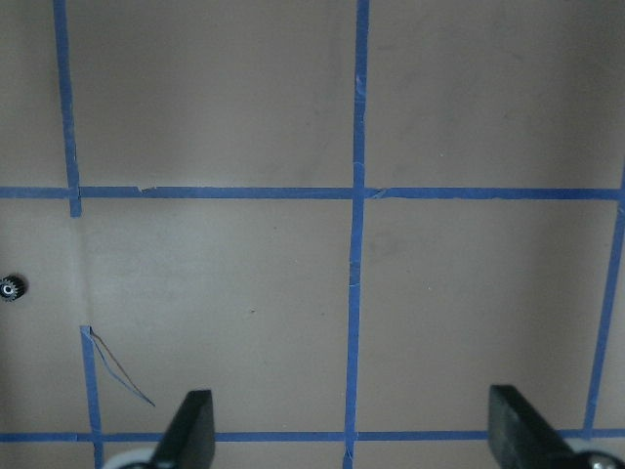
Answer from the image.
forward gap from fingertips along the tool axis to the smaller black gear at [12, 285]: 24 cm
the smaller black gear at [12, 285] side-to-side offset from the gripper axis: 28 cm left
